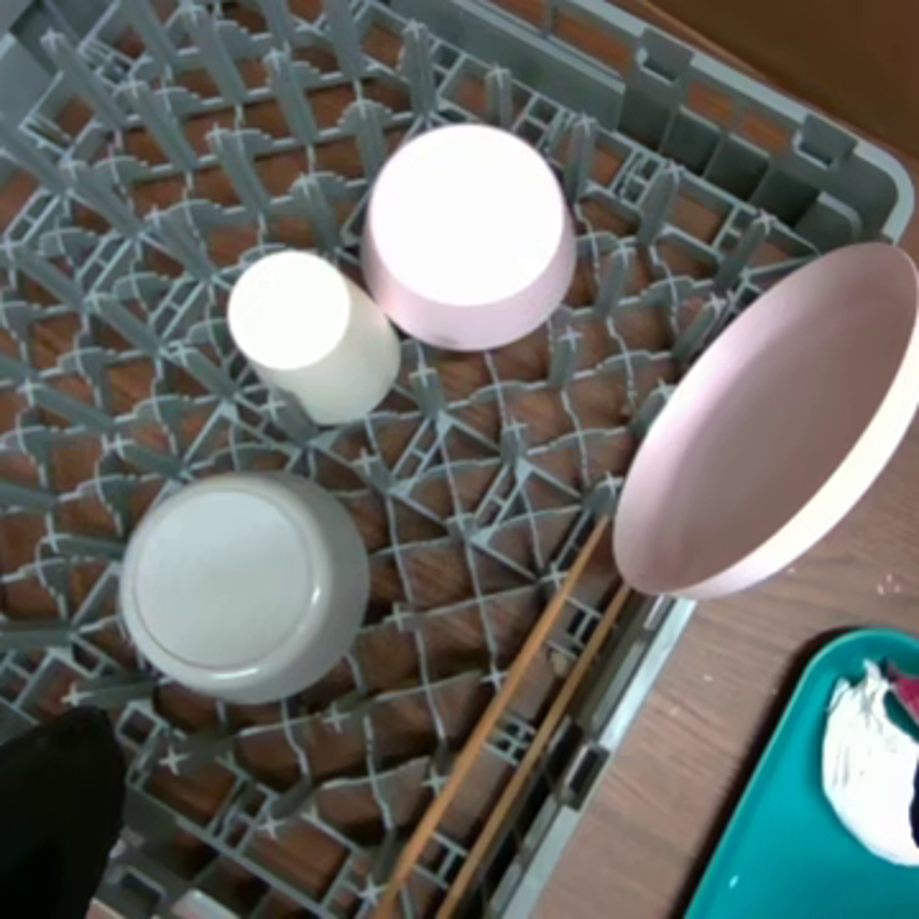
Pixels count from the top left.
Which way should the camera pan to push the white cup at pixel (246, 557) out of the frame as quickly as possible: left or right?
right
Before grasping, the arm should get the white cup into the image centre. Should the camera yaw left or right?
left
Which way should the pink dish at pixel (779, 430) slide to reach the farther side edge of the photo, left or right?
left
